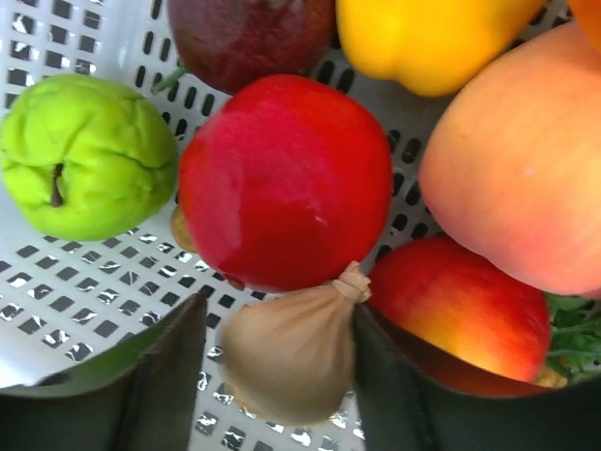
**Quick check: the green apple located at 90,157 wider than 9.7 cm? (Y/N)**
N.

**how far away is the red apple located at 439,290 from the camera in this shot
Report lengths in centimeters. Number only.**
12.5

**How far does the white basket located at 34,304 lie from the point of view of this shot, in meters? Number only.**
0.146

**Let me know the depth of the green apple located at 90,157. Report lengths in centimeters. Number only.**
14.3

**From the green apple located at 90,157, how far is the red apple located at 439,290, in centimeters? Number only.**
12.6

